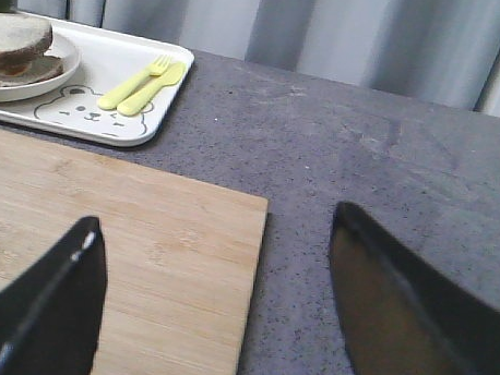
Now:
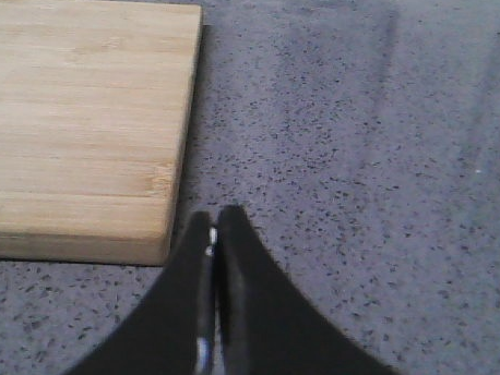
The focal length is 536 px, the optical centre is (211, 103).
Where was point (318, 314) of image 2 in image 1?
on the gripper
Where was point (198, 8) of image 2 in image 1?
[265, 202]
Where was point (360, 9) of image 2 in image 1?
[411, 216]
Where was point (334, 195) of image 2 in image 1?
out of view
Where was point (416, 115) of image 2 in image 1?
out of view
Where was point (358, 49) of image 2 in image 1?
hidden
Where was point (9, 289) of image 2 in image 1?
out of view
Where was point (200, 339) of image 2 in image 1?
on the gripper
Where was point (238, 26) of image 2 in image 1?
[297, 221]
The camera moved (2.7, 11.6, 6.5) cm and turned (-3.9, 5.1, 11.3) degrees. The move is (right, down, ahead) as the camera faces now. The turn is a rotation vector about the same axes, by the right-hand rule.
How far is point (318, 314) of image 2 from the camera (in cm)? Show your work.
In image 1: it moves with the camera, so can't triangulate
Estimated depth ≈ 7.4 cm
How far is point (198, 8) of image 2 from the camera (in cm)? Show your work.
In image 1: (265, 202)
Lens distortion: small
Without the rotation = (265, 202) rotated by (3.9, -5.1, -11.3) degrees = (232, 157)
Shift in y = 157 - 8 = 149 px
Pixels from centre = 157 - 103 = 54 px
Depth = (focal length · move down - pixels from centre · move ahead) / shift = (536 · 11.6 - 54 · 6.5) / 149 = (6217.6 - 351) / 149 = 5866.6 / 149 = 39.4 cm
